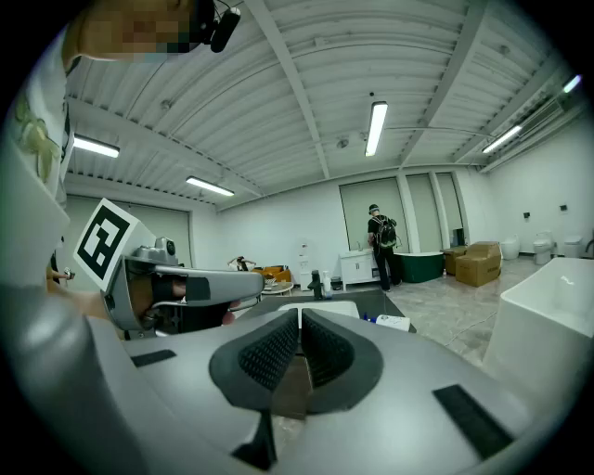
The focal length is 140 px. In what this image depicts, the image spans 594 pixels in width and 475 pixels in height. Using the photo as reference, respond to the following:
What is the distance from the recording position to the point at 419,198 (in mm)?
3094

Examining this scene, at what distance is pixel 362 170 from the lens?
11.008 ft

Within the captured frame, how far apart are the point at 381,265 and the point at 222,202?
5.167 meters

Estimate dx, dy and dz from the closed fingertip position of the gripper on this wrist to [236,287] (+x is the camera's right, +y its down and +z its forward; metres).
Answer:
(-0.052, -0.008, 0.014)

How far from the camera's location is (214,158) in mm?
2306

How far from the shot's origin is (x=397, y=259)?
2842mm

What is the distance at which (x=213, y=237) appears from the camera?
173.70 inches

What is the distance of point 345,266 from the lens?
10.012 ft

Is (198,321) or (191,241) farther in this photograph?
(191,241)

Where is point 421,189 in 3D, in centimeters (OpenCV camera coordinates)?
(343.9, -138.3, 308.1)

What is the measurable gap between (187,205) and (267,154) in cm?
305.6

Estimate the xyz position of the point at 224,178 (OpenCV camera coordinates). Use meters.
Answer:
(-1.665, -1.335, 2.747)

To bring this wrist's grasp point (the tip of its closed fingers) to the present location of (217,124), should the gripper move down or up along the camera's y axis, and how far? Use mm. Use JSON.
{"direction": "up", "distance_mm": 1778}

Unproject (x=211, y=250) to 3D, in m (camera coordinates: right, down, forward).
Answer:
(-3.005, 0.414, 4.308)

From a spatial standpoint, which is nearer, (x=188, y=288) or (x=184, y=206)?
(x=188, y=288)

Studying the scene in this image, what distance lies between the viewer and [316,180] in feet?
12.027

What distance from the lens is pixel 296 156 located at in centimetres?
278.0

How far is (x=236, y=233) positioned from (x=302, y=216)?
2.310 meters

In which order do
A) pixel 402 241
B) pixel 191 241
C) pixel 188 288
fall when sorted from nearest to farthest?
pixel 188 288
pixel 402 241
pixel 191 241

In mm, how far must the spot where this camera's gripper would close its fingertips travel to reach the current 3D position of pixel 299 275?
3872

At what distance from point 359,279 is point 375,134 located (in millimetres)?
2853

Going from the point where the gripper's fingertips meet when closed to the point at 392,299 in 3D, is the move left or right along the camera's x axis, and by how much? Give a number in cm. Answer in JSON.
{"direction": "right", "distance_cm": 165.2}

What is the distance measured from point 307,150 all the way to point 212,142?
1837 millimetres

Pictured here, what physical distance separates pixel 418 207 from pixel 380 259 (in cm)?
208.0

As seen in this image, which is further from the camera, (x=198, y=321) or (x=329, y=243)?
(x=329, y=243)

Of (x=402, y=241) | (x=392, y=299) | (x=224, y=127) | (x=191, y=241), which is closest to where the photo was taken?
(x=224, y=127)

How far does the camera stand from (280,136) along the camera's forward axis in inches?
84.45
